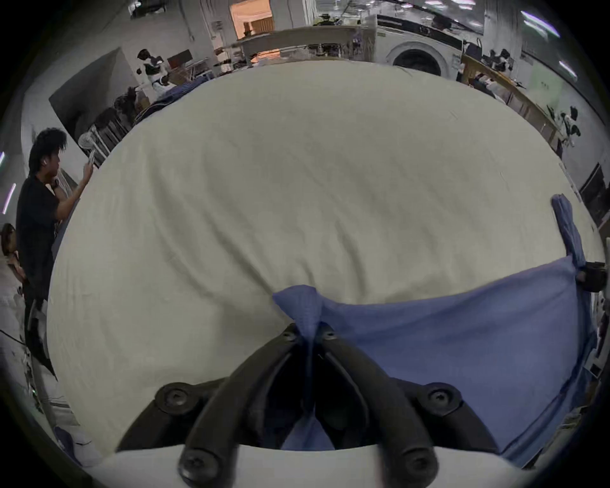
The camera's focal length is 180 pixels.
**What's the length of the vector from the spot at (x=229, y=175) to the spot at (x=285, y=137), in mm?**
About 71 mm

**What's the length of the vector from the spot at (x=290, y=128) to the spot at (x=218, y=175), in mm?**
About 93 mm

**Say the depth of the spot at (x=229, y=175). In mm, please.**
About 152 mm

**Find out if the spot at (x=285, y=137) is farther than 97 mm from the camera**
Yes

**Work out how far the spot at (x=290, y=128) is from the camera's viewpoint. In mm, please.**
About 173 mm

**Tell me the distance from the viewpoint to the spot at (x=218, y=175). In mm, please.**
About 154 mm

